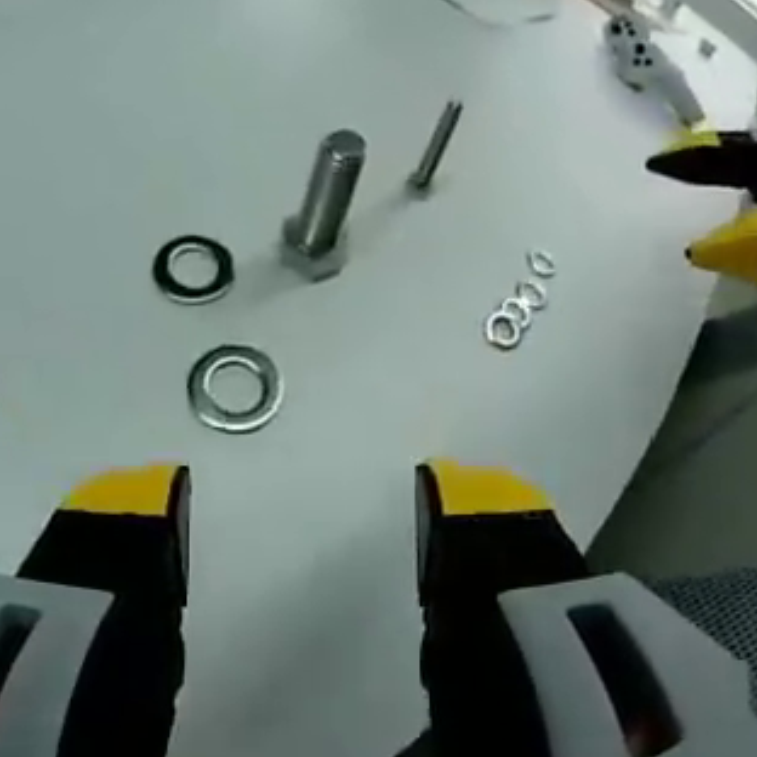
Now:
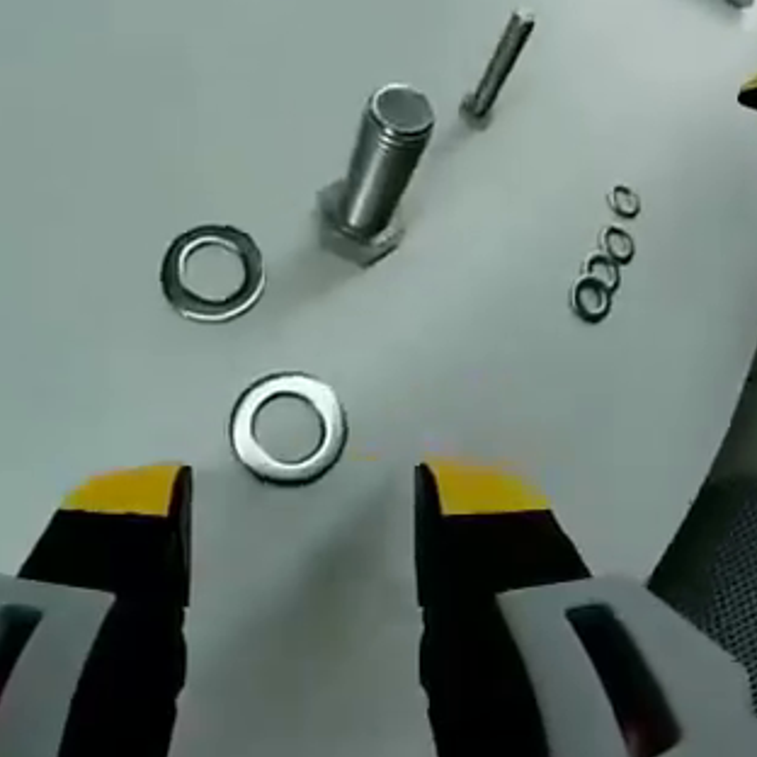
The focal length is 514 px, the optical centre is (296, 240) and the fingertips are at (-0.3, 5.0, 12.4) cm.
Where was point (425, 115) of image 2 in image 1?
[362, 148]
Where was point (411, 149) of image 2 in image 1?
[351, 172]
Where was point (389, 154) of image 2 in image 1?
[336, 178]
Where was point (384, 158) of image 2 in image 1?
[332, 183]
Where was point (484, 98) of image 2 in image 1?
[424, 172]
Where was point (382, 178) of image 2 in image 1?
[330, 201]
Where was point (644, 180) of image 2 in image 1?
[562, 250]
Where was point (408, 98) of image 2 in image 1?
[352, 137]
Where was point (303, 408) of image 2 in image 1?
[250, 375]
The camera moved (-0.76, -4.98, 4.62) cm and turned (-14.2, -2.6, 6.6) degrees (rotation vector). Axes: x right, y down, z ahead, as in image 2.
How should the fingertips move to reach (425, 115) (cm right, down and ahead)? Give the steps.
In image 1: (362, 148)
Lens distortion: small
Corrected for the turn = (362, 148) rotated by (14.2, 2.6, -6.6) degrees = (373, -3)
Disparity in y = -3 − 115 = -118 px
Pixels from centre = -3 − 240 = -243 px
Depth = (focal length × move down − pixels from centre × move ahead) ÷ disparity = (514 × (-4.98) − (-243) × 4.62) ÷ (-118) = (-2559.72 − (-1122.66)) ÷ (-118) = -1437.06 ÷ (-118) = 12.2 cm
Right of the camera ≈ 3.2 cm
Down from the camera ≈ -3.1 cm
Offset = (right, down, depth) − fingertips = (3.2, -3.1, 12.2) − (-0.3, 5.0, 12.4) = (3.5, -8.1, -0.2) cm
Between the fingers? no
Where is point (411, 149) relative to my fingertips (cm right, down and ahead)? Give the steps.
In image 1: (351, 172)
Lens distortion: small
Corrected for the turn = (351, 172) rotated by (14.2, 2.6, -6.6) degrees = (363, 27)
Disparity in y = 27 − 149 = -122 px
Pixels from centre = 27 − 240 = -213 px
Depth = (focal length × move down − pixels from centre × move ahead) ÷ disparity = (514 × (-4.98) − (-213) × 4.62) ÷ (-122) = (-2559.72 − (-984.06)) ÷ (-122) = -1575.66 ÷ (-122) = 12.9 cm
Right of the camera = (x − centre x) × depth ÷ focal length = (411 − 296) × 12.9 ÷ 514 = 2.9 cm
Down from the camera = (y − centre y) × depth ÷ focal length = (149 − 240) × 12.9 ÷ 514 = -2.3 cm
Offset = (right, down, depth) − fingertips = (2.9, -2.3, 12.9) − (-0.3, 5.0, 12.4) = (3.2, -7.3, 0.5) cm
Between the fingers? no
